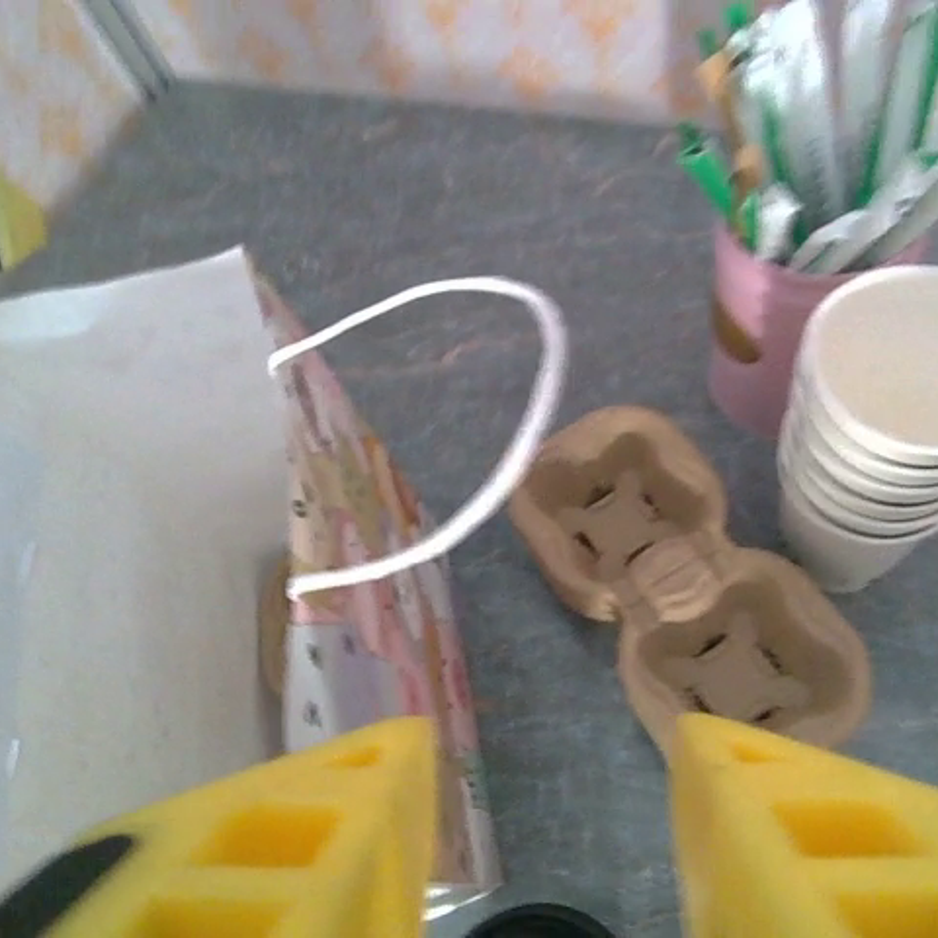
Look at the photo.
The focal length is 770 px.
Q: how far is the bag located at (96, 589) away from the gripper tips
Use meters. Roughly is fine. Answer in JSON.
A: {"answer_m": 0.29}
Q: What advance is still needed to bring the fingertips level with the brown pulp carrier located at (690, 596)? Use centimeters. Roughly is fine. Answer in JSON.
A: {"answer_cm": 25}
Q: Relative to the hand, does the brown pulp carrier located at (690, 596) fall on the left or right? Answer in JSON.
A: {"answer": "right"}
